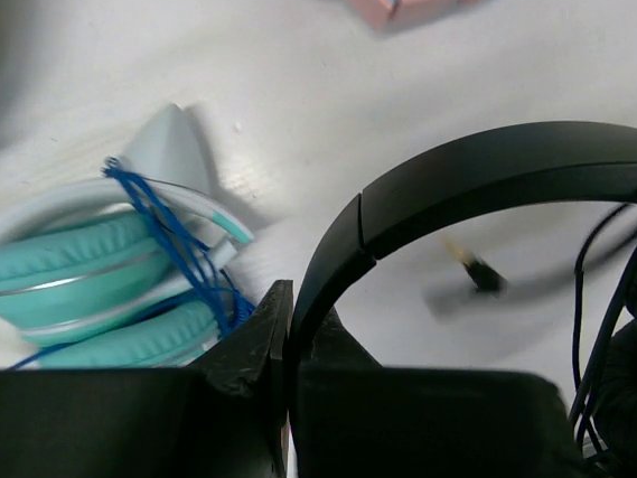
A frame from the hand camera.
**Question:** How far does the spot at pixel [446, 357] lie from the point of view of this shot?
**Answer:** 28.4 cm.

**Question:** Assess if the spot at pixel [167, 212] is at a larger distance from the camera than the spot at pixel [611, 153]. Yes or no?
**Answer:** Yes.

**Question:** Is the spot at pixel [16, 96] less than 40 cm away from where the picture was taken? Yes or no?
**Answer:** Yes.

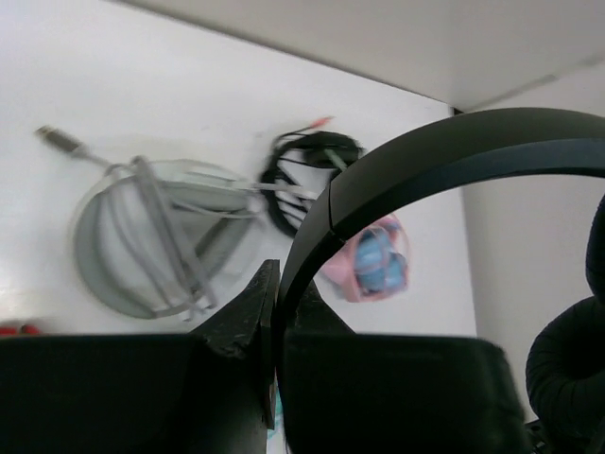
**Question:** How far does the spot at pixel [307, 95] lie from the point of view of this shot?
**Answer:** 61.3 cm.

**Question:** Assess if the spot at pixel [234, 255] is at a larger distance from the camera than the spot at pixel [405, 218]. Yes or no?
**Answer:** No.

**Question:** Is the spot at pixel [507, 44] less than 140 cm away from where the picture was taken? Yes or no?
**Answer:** Yes.

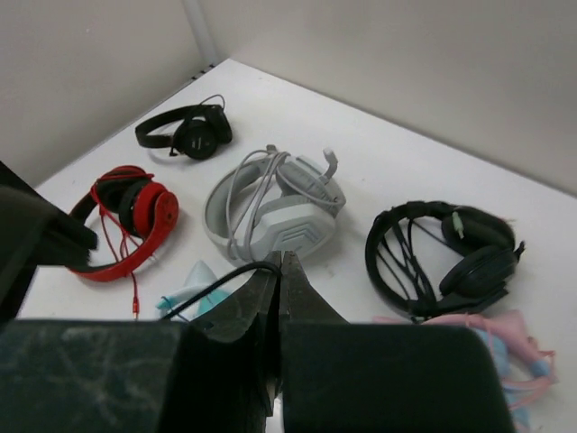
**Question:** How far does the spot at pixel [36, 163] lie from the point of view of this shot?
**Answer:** 69.4 cm.

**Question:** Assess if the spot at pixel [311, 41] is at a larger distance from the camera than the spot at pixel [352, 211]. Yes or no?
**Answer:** Yes.

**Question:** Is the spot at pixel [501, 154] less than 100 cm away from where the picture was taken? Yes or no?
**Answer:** Yes.

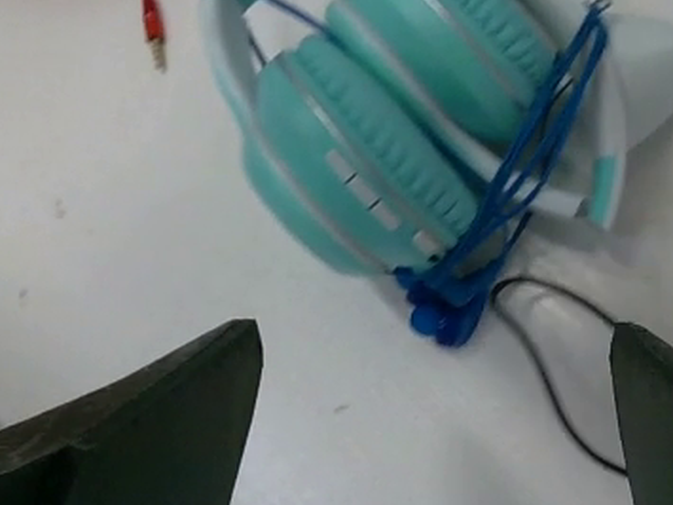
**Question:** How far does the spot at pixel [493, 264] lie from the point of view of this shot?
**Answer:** 25.7 cm.

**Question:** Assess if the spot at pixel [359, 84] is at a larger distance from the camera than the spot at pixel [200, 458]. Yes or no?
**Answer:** Yes.

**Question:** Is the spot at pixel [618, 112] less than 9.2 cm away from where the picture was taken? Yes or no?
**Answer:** No.

